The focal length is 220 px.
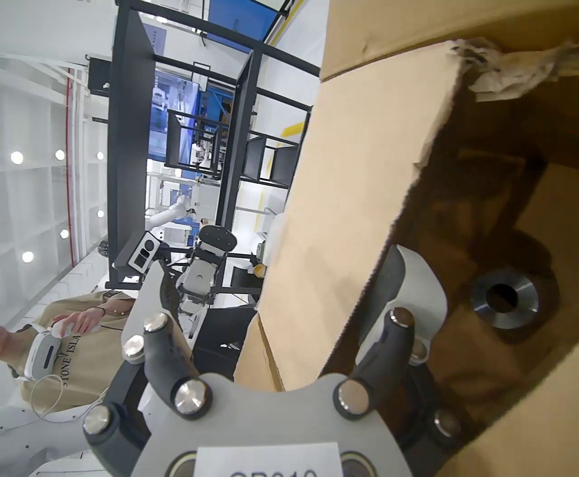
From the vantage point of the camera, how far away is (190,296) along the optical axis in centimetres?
34.9

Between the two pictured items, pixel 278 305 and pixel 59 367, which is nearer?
pixel 278 305

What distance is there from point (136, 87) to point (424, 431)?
0.876 metres

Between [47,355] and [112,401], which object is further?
[47,355]

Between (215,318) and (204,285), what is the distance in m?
0.580

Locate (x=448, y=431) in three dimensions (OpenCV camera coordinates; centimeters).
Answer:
(5.3, 5.7, 6.3)

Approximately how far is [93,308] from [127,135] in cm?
68.0

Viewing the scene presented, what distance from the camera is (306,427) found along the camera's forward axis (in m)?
0.057

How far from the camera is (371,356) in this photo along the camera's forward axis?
66 millimetres

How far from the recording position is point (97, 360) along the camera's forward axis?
31.27 inches

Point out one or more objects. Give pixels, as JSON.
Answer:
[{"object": "steel ring", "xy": [504, 296]}]

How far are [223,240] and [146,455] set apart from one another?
0.958ft

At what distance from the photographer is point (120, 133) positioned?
22.18 inches

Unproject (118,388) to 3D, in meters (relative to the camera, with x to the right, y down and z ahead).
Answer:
(-0.053, 0.049, 0.073)

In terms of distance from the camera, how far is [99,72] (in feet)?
8.546

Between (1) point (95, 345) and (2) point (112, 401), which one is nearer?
(2) point (112, 401)

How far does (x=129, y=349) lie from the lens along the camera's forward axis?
0.078 meters

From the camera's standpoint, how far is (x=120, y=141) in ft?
1.864
